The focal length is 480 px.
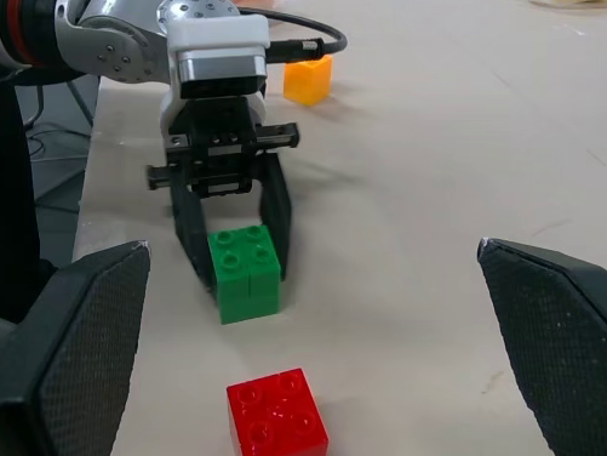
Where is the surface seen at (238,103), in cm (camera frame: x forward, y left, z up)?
(26.9, 3.7, 7.1)

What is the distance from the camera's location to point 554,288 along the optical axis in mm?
79

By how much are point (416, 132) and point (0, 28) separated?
0.989 feet

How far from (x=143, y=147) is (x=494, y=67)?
35.5cm

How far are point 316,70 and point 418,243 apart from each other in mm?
177

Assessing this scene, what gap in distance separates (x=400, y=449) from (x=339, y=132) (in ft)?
0.79

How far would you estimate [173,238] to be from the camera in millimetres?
282

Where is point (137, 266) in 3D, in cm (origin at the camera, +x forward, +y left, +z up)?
(8.8, 3.1, -0.7)

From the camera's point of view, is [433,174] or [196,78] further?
[433,174]

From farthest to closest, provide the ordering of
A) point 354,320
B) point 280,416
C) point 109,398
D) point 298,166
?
point 298,166 → point 354,320 → point 280,416 → point 109,398

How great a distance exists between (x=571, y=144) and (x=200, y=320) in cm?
31.5

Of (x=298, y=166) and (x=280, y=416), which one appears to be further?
(x=298, y=166)

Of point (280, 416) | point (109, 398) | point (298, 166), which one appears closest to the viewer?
point (109, 398)

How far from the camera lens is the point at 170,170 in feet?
0.86

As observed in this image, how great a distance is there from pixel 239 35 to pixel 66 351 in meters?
0.19

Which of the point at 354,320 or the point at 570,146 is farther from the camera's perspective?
the point at 570,146

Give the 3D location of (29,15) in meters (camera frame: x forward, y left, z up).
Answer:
(0.278, 0.170, 0.132)

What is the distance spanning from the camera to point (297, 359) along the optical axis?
0.23m

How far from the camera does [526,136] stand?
0.39 meters

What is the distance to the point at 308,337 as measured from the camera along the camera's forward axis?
0.24 metres

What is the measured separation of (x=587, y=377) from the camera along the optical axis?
73 mm

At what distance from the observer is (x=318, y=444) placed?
16.5cm

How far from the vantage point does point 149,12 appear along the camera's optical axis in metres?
0.28
